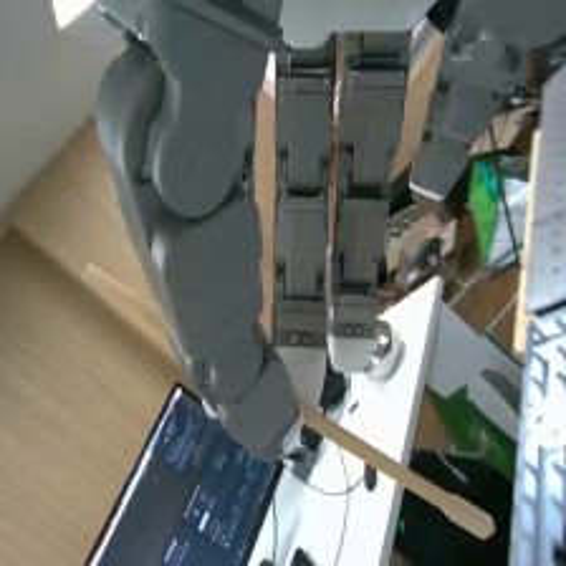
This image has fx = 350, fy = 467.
| depth reading for pixel (39, 499) | 2.10 m |
| 3D distance between pixel (122, 405) and pixel (509, 122) | 2.60 m |
| camera depth of pixel (66, 463) | 2.20 m |
